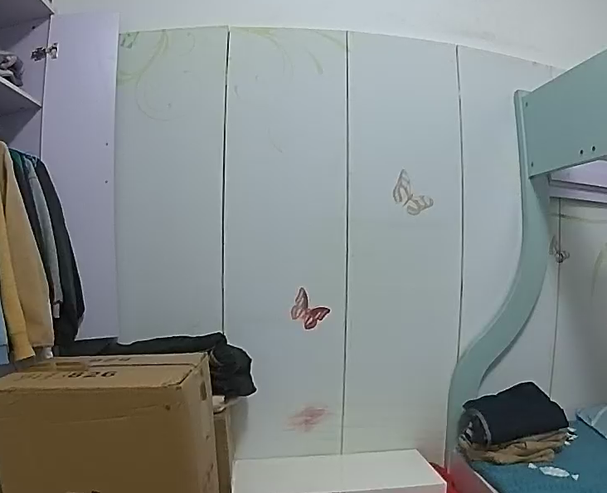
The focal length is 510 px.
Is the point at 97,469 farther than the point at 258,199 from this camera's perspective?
No

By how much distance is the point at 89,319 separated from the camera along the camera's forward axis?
5.008 ft

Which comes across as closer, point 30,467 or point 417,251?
point 30,467

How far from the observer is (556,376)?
1721 mm

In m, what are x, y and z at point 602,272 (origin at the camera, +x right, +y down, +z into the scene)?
(1.151, 0.044, 1.749)

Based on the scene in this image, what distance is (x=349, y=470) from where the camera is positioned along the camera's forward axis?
1.508 meters

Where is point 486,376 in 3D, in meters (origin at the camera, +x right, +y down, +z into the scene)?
(0.651, 0.435, 1.694)

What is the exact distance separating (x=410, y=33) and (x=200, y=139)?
2.753 ft

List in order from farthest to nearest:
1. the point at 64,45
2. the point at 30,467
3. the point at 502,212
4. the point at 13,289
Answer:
the point at 502,212, the point at 64,45, the point at 13,289, the point at 30,467

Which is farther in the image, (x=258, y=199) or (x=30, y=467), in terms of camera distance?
(x=258, y=199)

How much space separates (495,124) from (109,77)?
1.326 meters

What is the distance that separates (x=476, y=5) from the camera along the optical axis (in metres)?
1.765

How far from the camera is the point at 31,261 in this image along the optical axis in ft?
3.814

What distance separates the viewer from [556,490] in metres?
1.181

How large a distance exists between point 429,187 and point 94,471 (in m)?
1.343

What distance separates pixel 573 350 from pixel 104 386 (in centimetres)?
163.9

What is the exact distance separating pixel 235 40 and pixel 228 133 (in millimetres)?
347

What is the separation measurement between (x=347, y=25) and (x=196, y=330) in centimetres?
118.5

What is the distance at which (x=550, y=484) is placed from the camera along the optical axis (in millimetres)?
1223

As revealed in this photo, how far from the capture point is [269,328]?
165.4 cm

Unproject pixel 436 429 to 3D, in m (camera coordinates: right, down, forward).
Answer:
(0.478, 0.629, 1.688)

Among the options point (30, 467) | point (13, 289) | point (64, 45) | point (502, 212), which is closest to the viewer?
point (30, 467)

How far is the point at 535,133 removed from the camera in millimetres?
1642
